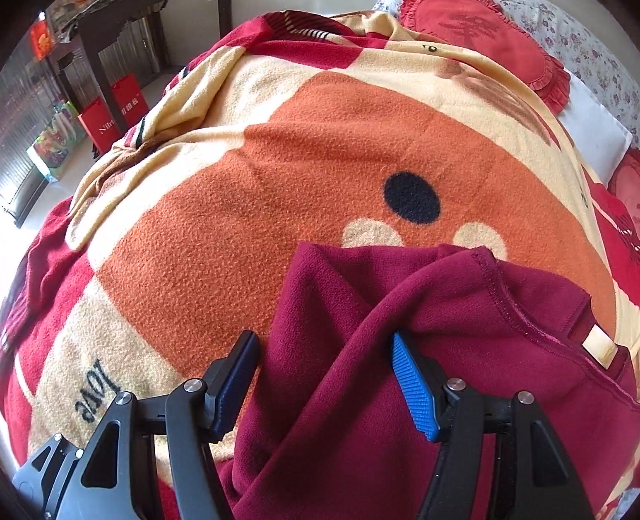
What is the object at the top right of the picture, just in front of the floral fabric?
It is a red pillow with a ruffled edge.

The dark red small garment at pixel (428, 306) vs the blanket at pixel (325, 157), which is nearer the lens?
the dark red small garment

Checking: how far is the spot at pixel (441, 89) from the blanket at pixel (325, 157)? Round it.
approx. 14 centimeters

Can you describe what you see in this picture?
Your black gripper fingers, one showing a blue pad, are over a maroon garment on a colorful orange, cream and red blanket, with pillows and a red bag in the background.

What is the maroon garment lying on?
A patterned blanket

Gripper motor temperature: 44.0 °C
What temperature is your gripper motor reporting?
44.0 °C

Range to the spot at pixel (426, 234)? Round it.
approx. 13 centimeters

